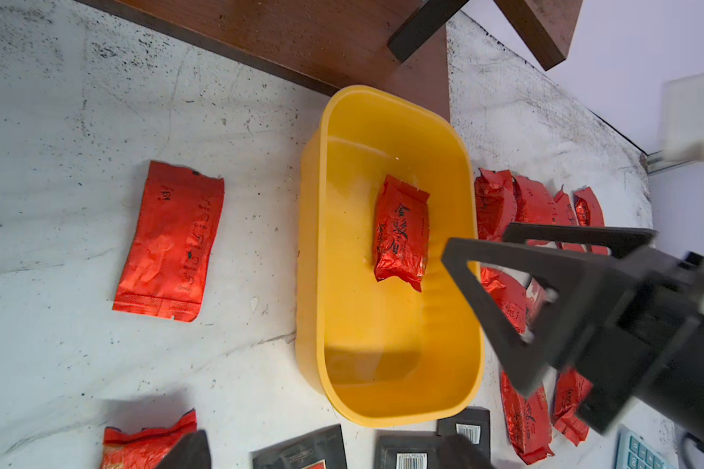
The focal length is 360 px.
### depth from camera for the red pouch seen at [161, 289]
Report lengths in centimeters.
~24.8 centimeters

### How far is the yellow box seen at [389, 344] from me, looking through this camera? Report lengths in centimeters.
~33.9 centimeters

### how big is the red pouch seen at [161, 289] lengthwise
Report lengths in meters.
~0.103 meters

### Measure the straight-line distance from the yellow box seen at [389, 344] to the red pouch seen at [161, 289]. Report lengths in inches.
~8.0 inches

